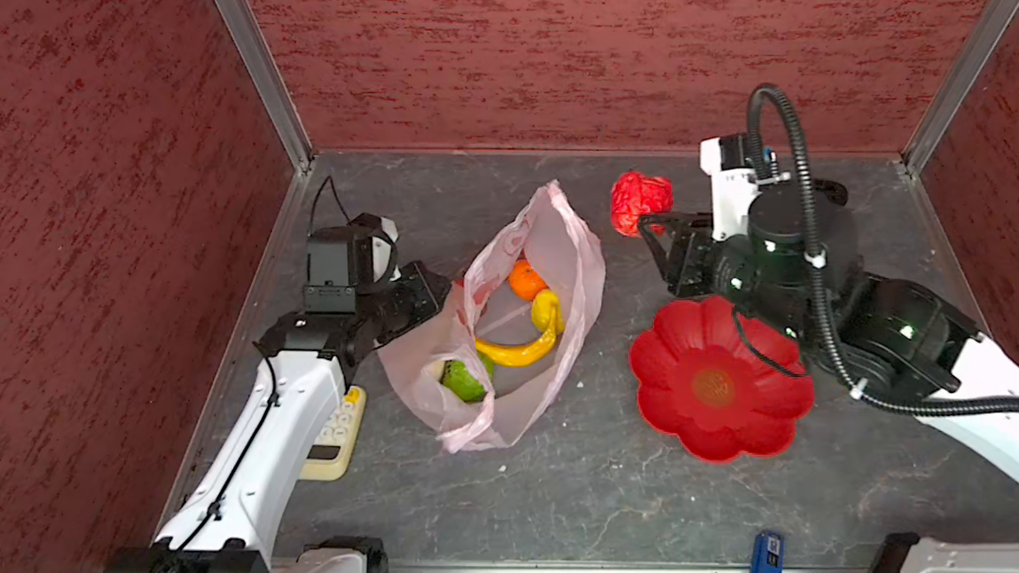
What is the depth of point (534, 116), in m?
1.203
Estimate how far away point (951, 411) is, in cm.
43.8
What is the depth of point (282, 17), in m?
1.044
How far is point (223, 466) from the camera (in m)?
0.463
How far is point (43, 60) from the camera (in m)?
0.669
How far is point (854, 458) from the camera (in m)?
0.893
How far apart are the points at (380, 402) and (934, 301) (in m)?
0.737
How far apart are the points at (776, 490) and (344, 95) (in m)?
0.956
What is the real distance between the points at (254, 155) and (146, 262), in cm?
32.5
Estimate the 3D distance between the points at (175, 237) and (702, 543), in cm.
81.5
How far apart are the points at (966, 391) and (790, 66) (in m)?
0.790
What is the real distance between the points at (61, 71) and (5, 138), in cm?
10.5
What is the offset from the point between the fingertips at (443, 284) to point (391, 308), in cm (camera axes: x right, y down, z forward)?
-2.8, 1.2, -13.9
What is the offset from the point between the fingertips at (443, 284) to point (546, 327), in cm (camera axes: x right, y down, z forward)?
13.0, 7.3, 9.1
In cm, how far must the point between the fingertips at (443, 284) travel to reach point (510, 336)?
17.6
